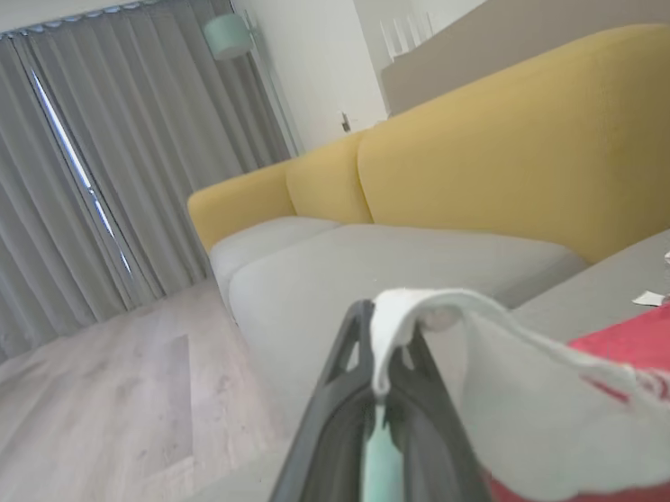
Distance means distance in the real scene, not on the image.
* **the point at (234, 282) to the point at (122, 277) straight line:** 2.38 m
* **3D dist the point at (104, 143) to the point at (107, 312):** 1.25 m
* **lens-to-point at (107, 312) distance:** 3.44 m
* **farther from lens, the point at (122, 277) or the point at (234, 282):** The point at (122, 277)
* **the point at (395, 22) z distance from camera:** 1.88 m
